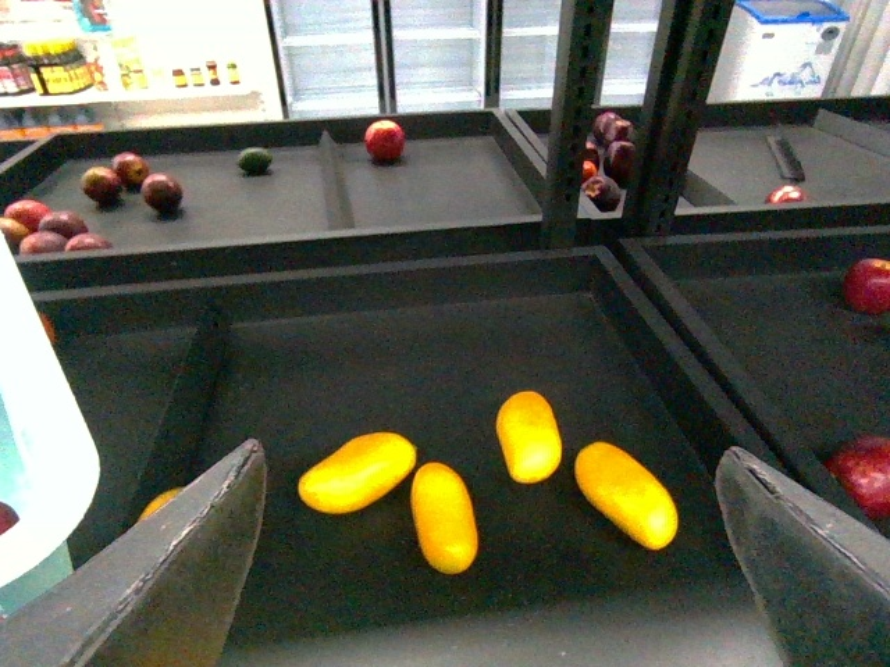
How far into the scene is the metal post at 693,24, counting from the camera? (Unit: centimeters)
69.7 centimeters
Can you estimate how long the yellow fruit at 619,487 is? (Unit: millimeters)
118 millimeters
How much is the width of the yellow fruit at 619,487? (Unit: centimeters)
5.9 centimeters
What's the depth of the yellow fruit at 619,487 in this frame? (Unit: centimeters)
52.4 centimeters
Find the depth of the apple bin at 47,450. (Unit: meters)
0.217 meters
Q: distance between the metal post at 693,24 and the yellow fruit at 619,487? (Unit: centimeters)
58.8 centimeters
